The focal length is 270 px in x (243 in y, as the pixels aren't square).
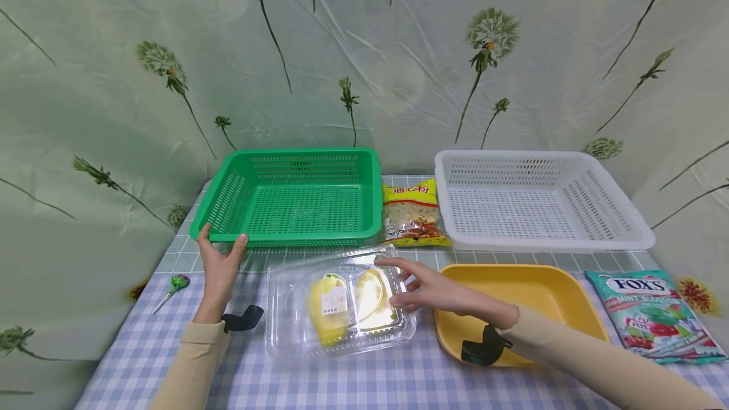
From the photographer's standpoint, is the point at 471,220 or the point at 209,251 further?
the point at 471,220

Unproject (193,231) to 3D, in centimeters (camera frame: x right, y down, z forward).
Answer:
(-31.2, 5.2, 47.5)

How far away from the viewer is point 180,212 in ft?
2.114

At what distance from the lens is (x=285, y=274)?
1.737 ft

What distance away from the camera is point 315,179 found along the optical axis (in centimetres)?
75.6

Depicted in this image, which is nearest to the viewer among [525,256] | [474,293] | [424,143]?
[474,293]

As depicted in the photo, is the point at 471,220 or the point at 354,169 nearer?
the point at 471,220

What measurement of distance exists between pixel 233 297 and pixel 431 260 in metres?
0.393

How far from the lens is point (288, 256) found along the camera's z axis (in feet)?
1.829

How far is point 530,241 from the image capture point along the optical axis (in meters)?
0.563

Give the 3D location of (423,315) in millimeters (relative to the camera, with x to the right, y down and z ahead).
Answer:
(98, 218, 474)

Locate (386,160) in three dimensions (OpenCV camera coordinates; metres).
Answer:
(0.046, -0.131, 0.703)

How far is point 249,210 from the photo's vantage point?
62.9 centimetres

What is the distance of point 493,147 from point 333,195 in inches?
15.94

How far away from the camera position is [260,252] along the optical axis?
56.4 cm

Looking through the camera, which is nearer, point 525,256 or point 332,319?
point 332,319

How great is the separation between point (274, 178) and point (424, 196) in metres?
0.409

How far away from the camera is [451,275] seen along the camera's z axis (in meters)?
0.463

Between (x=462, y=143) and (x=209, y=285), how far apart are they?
1.981ft

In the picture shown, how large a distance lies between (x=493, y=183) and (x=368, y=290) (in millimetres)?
414

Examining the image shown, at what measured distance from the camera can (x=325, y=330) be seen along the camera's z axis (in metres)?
0.408

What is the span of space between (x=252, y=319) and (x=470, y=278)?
0.368m

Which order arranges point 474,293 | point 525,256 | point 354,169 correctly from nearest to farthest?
point 474,293 < point 525,256 < point 354,169
